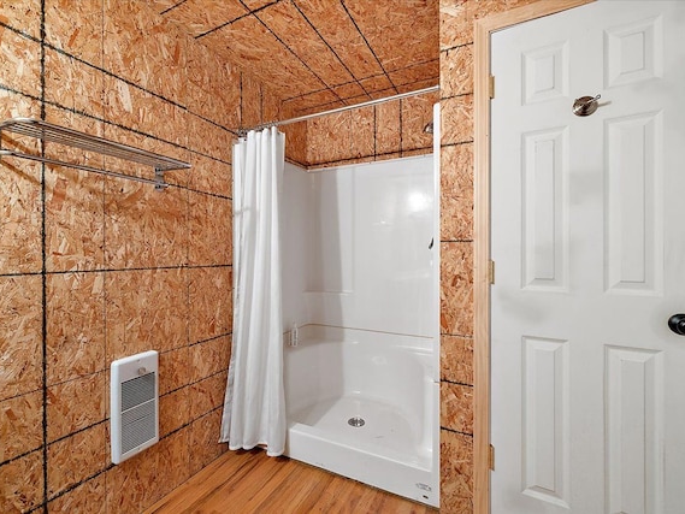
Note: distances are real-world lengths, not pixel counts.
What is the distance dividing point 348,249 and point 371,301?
470mm

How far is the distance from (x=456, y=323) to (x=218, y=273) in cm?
138

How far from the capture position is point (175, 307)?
1695 millimetres

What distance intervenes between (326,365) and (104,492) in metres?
1.53

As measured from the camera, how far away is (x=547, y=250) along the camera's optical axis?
49.2 inches

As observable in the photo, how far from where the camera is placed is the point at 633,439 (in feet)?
3.74

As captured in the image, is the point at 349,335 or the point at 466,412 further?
the point at 349,335

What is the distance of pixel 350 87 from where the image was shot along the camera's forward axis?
7.92 ft

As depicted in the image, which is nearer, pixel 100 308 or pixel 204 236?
pixel 100 308

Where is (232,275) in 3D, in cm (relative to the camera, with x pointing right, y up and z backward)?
(-71, -12, -205)

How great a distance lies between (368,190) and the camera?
2666 millimetres

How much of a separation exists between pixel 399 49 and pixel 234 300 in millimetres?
1846

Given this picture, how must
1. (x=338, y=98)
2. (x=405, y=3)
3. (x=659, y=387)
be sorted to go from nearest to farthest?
(x=659, y=387) → (x=405, y=3) → (x=338, y=98)

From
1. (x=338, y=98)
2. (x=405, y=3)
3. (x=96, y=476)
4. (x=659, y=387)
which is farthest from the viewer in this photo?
(x=338, y=98)

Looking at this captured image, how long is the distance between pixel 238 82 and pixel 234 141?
0.40 m

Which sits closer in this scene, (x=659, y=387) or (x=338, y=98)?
(x=659, y=387)

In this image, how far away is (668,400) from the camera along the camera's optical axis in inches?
43.0

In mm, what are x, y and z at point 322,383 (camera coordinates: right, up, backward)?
(-168, -997, -2556)

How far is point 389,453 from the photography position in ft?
5.60

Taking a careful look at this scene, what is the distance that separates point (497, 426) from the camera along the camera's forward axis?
1.32 meters

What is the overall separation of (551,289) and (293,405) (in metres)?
1.80

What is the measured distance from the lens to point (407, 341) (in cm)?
251

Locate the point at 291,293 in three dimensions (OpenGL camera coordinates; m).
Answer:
(-0.42, -0.30, -2.65)
